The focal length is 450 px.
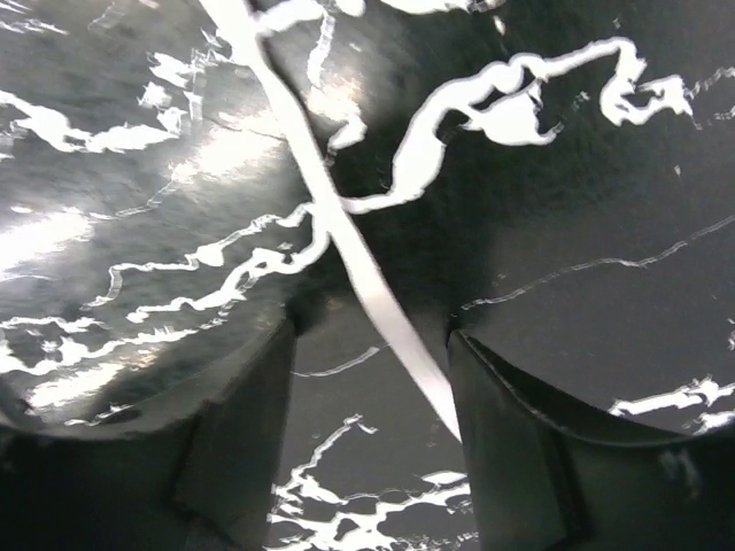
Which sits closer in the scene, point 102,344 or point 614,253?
point 614,253

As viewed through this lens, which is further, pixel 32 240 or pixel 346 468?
pixel 346 468

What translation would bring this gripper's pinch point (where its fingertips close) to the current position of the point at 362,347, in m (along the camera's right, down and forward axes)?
(-0.002, 0.004, 0.006)

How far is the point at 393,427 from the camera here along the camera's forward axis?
17.1 cm

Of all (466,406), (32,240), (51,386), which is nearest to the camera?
(466,406)

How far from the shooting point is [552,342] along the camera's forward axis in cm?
15.1

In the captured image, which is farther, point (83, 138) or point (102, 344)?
point (102, 344)

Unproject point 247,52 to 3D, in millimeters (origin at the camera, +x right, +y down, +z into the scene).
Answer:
(-32, -59, 115)

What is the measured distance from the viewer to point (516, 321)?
14.8 cm

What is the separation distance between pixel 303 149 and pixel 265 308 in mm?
54

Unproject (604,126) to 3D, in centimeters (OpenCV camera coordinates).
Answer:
(6.2, -4.1, 11.9)

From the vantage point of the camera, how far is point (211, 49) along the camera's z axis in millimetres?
115

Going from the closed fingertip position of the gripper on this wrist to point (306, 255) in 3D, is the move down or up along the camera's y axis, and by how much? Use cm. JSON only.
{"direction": "up", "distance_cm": 2.7}

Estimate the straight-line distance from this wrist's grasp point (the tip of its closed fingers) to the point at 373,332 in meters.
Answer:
0.004

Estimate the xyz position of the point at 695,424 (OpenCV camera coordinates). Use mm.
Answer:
(119, 53, 164)

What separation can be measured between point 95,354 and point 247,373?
0.10 m

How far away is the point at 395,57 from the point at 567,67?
44 mm

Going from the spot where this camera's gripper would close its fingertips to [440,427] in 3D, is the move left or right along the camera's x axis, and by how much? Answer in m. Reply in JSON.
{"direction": "right", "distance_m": 0.028}

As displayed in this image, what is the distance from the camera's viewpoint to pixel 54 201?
13.6 cm

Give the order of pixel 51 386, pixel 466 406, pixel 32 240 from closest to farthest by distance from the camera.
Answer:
pixel 466 406 < pixel 32 240 < pixel 51 386

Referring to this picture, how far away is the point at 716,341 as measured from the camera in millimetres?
148

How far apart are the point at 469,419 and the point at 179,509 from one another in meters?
0.07

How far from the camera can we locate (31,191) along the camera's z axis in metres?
0.14

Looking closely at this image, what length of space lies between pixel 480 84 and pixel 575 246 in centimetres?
5.6

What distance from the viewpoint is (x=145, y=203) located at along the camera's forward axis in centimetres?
13.5

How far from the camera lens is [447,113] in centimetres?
12.0

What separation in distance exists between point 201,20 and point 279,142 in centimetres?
3.5
